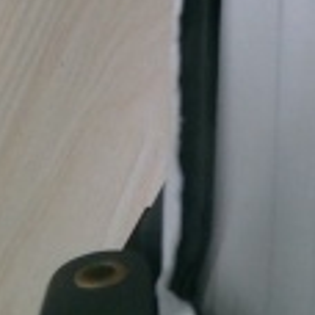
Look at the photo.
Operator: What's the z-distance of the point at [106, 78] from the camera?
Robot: 28.1 cm
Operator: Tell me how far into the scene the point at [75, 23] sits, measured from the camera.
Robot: 29.1 cm
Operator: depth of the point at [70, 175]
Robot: 27.6 cm
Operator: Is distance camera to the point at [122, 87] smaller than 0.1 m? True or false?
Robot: False
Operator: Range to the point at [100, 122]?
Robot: 27.8 cm
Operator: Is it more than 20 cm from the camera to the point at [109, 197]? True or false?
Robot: True
